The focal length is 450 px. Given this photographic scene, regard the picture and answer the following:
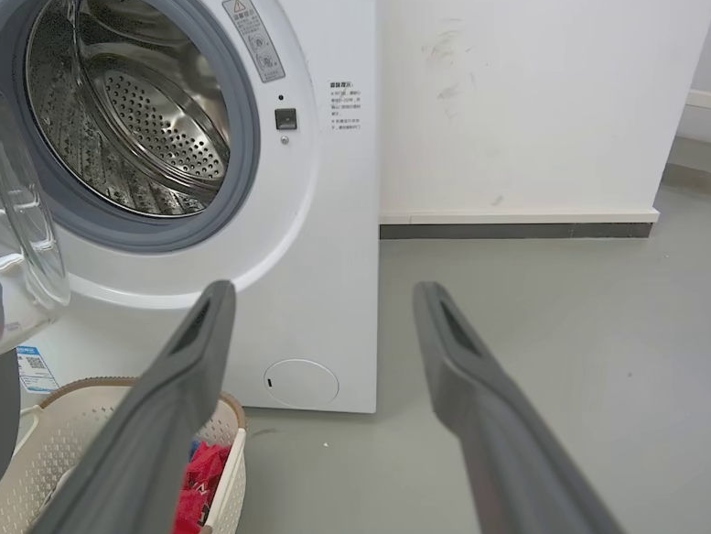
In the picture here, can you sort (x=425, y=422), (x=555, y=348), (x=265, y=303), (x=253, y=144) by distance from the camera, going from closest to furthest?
(x=253, y=144)
(x=265, y=303)
(x=425, y=422)
(x=555, y=348)

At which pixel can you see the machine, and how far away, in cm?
(319, 218), 51.6 cm

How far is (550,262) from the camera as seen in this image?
110.8cm

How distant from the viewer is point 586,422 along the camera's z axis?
73.3cm

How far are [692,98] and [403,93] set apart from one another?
1.122 metres

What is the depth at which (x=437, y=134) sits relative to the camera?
41.62 inches

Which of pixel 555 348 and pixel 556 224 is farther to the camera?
pixel 556 224

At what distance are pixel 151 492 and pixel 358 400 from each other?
25.60 inches

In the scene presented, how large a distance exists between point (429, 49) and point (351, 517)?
883 mm

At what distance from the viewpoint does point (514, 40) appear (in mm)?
952

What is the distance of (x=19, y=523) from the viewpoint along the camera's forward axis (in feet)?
1.665

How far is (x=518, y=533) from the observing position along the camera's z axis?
0.064 meters

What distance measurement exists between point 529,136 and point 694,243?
51.3 centimetres

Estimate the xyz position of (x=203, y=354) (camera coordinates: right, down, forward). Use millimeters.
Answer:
(-30, 17, 86)

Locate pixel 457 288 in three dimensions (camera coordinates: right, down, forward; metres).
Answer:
(0.225, 0.047, 1.027)

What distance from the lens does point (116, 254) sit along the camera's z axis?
1.903 feet

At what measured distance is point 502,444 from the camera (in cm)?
7.5

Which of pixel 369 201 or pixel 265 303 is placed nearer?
pixel 369 201
